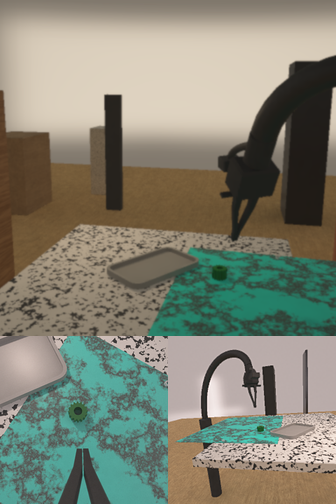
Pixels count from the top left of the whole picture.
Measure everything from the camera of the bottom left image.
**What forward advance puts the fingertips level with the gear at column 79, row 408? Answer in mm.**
approximately 113 millimeters

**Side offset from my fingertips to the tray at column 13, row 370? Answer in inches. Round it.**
left by 5 inches

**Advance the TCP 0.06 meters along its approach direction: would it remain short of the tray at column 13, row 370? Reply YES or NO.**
YES

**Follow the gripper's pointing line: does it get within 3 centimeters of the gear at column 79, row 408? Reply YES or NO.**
YES

